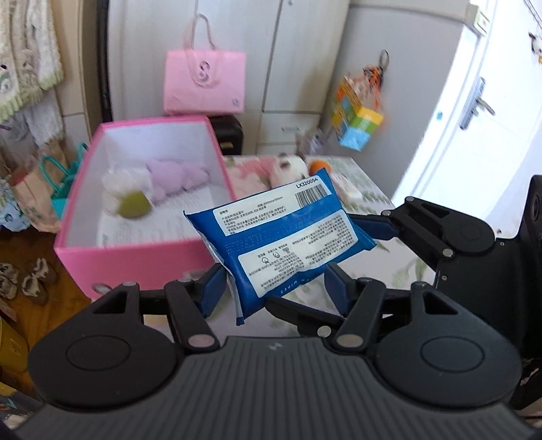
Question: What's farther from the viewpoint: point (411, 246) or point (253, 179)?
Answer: Point (253, 179)

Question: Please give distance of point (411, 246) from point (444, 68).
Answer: Approx. 0.764 m

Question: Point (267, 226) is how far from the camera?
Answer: Approx. 0.170 m

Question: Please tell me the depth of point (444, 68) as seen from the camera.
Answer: Approx. 0.573 m

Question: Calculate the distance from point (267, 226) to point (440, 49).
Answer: Approx. 0.855 m

